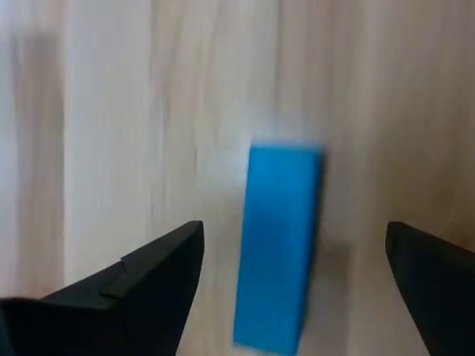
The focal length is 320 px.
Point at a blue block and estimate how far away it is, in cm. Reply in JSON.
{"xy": [283, 168], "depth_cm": 11.0}
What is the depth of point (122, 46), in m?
0.136
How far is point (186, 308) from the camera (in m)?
0.089
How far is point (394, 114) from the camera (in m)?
0.114
